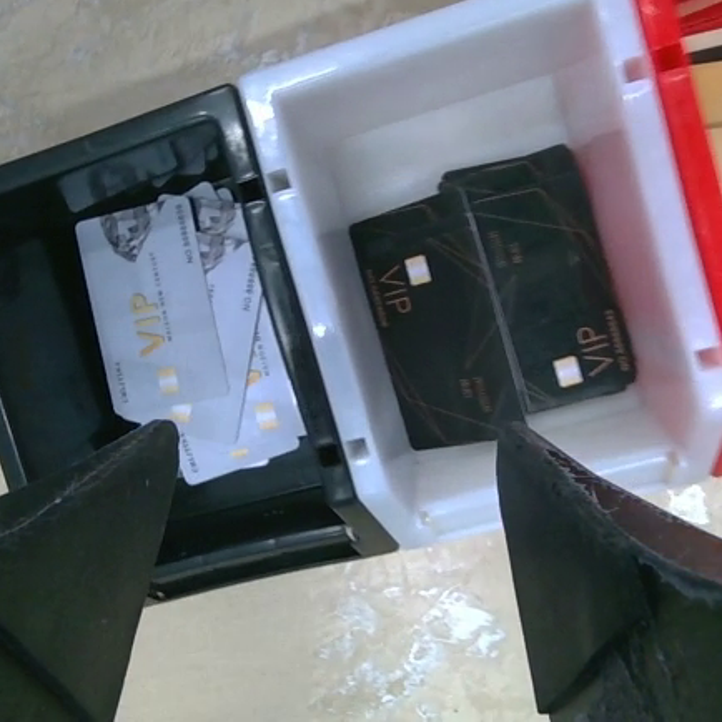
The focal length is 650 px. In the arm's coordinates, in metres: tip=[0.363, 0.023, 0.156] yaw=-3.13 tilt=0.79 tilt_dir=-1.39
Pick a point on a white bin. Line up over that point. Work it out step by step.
White bin: pixel (523, 69)
Going straight down, the gripper lands at: (388, 384)
Error right in the image ≈ 0.047 m
Error up in the image ≈ 0.118 m
Image right, in the arm's axes = (cos(yaw), sin(yaw)) = (cos(-3.13), sin(-3.13)) = (-1.000, -0.012)
Image up, in the arm's axes = (-sin(yaw), cos(yaw)) = (0.012, -1.000)
Move = error right · image right + error up · image up = 0.047 · (-1.000, -0.012) + 0.118 · (0.012, -1.000) = (-0.046, -0.119) m
Goal = tip + move = (0.363, 0.023) + (-0.046, -0.119) = (0.317, -0.096) m
Distance to move = √((-0.046)² + (-0.119)²) = 0.128 m
Lined up already (within 0.02 m)? 0.128 ≥ 0.02, so no
